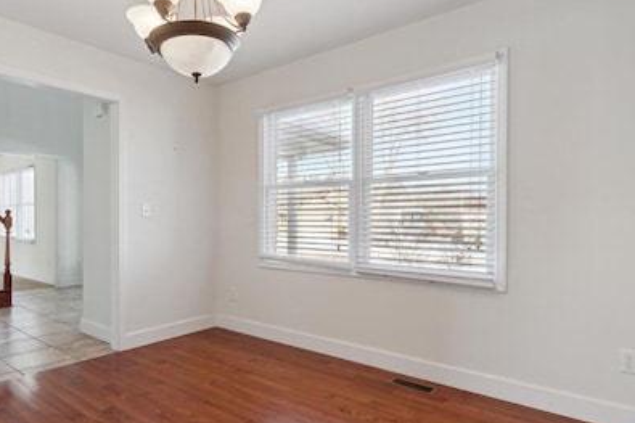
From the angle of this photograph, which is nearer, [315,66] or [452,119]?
[452,119]

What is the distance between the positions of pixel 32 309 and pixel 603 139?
596 centimetres

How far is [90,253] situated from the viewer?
13.0ft

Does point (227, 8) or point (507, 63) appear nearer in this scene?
point (227, 8)

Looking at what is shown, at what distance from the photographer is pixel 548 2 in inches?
113

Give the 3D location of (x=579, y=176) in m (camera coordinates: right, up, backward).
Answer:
(1.51, 0.21, -2.78)

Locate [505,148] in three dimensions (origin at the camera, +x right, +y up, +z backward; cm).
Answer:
(118, 41, -297)

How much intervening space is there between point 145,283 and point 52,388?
1.24 meters

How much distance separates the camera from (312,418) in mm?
2511

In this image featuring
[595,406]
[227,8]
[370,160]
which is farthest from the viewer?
[370,160]

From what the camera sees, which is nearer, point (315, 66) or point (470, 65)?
point (470, 65)

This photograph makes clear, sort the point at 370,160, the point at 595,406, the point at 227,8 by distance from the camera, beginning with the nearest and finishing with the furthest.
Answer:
1. the point at 227,8
2. the point at 595,406
3. the point at 370,160

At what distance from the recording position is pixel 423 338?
128 inches

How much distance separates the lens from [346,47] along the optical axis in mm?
3674

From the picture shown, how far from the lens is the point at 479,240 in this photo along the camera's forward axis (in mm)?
3068

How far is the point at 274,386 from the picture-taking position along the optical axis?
2949mm

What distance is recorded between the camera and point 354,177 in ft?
11.8

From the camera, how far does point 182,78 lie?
4159 millimetres

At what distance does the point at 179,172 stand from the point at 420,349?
272 centimetres

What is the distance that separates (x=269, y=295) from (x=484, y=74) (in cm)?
258

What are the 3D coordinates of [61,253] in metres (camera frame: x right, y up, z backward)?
(-4.45, -0.73, -6.67)

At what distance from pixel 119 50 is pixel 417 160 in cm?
264

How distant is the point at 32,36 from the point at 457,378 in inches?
158
